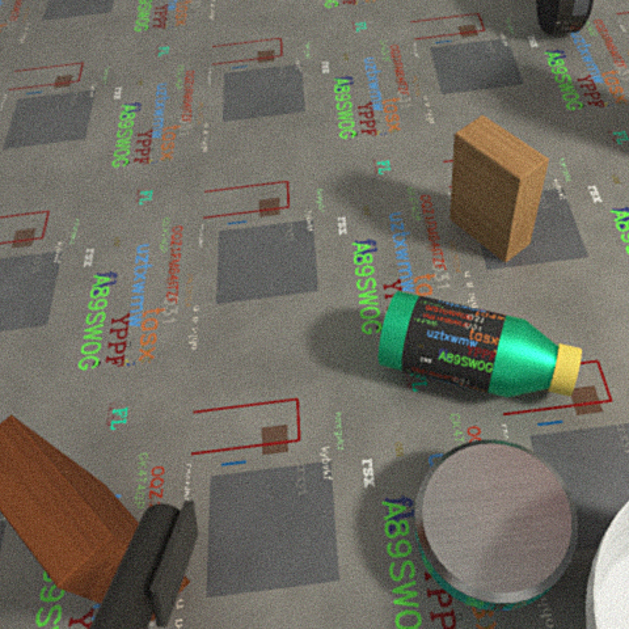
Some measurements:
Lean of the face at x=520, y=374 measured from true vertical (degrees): 34°
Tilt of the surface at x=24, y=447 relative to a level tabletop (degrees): 1°
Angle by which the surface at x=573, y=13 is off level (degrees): 84°
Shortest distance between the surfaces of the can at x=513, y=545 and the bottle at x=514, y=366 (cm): 3 cm
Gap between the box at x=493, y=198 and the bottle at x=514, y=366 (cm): 6 cm
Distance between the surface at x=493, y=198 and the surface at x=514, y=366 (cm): 12 cm
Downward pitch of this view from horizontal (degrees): 56°
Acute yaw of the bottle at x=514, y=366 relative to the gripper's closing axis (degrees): 19°
